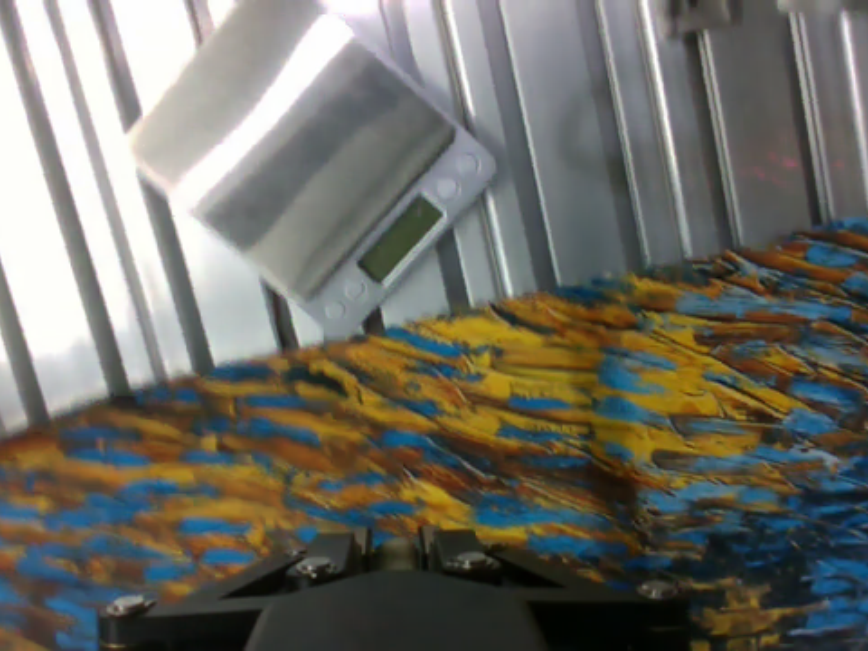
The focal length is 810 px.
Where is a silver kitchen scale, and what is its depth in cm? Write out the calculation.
Pixel: (297, 145)
Opposite edges: (195, 57), (424, 254)
Span in pixels = √((424 - 195)² + (254 - 57)²) = 302 px
Actual span ≈ 12.1 cm
Depth = focal length × actual span / span in pixels = 810 × 12.1 / 302 = 32.5 cm
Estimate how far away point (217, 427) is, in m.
0.371
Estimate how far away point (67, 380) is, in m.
0.371
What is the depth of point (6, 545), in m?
0.382
